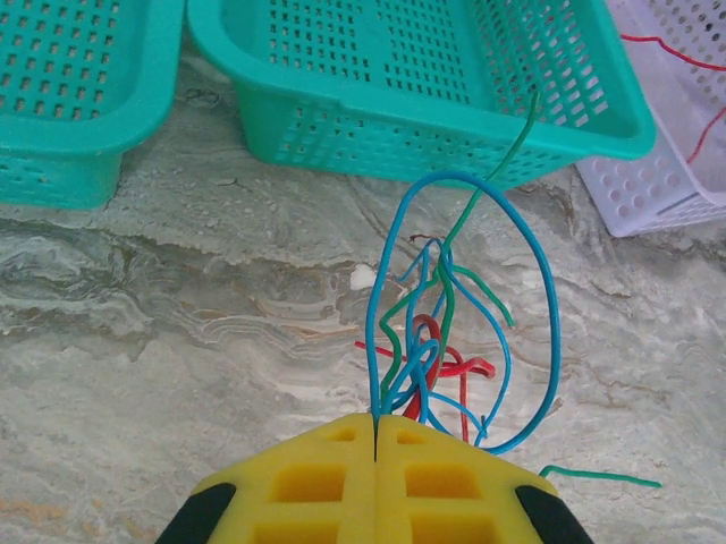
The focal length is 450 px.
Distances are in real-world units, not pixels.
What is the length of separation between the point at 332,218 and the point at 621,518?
26.0cm

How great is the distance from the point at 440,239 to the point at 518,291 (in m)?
0.068

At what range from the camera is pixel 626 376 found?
320 mm

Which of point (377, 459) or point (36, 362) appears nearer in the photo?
point (377, 459)

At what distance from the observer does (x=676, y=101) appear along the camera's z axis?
1.624ft

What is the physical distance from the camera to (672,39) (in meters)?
0.518

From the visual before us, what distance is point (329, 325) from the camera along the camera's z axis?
0.847 feet

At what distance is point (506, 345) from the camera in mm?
292

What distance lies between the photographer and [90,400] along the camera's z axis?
20.4 cm

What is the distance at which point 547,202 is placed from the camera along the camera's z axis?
0.363 m

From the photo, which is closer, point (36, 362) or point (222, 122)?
point (36, 362)

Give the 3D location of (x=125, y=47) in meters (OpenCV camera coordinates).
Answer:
(-0.154, -0.143, 0.278)

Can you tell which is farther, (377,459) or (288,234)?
(288,234)

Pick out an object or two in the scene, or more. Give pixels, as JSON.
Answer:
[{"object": "green strand", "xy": [521, 138]}]

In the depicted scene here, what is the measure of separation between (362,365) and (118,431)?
125mm

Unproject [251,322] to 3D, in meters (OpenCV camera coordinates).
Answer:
(-0.064, 0.027, 0.243)

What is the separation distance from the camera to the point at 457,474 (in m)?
0.071

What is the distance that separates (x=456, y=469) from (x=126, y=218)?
23.4 cm
